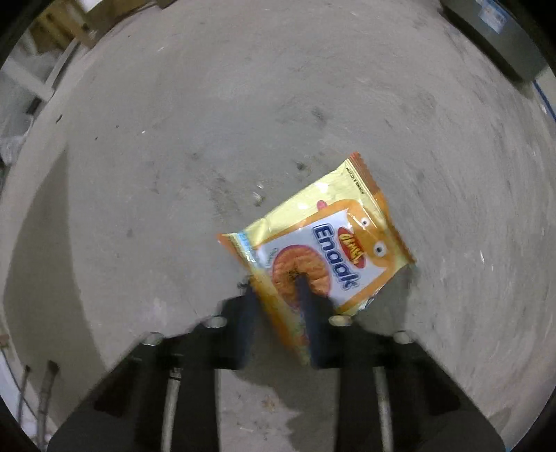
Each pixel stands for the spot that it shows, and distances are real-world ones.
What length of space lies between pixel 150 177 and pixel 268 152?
0.108 m

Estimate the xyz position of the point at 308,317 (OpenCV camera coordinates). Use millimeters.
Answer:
(14, 37, 85)

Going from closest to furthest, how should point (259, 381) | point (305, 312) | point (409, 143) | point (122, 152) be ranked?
point (305, 312) → point (259, 381) → point (409, 143) → point (122, 152)

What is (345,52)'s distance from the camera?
0.166 metres

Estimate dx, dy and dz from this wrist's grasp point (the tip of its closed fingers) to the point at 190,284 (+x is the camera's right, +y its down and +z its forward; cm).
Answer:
(-6.3, 0.3, 1.4)

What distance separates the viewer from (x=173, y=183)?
0.530ft

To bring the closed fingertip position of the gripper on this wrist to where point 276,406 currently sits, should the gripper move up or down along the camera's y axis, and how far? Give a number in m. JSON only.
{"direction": "down", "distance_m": 0.100}

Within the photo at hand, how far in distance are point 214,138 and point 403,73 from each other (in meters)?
0.214

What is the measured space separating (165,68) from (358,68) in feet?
0.760

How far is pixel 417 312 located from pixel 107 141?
0.355 meters

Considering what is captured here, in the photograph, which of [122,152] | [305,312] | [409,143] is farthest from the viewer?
[122,152]

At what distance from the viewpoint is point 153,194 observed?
0.160 meters

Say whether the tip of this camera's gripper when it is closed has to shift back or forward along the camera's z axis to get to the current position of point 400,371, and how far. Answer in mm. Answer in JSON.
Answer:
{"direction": "back", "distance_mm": 77}

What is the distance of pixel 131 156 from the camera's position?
17.1 centimetres

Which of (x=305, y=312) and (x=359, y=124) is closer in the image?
(x=305, y=312)

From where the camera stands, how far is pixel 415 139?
0.148m

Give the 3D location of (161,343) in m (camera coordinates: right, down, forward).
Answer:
(-0.045, 0.045, 0.066)

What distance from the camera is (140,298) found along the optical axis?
0.463ft

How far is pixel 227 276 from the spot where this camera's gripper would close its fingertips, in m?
0.037

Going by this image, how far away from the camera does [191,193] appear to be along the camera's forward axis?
159 millimetres

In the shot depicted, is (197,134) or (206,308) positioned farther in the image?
(197,134)

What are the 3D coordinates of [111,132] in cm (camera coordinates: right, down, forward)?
(-20.1, -11.7, 18.3)

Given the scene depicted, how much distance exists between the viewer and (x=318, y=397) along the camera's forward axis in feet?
0.397

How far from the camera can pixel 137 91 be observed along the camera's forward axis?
18.9cm

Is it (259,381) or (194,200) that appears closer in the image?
(259,381)

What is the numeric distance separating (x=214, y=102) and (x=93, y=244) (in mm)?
181

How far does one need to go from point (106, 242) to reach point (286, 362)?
0.185 m
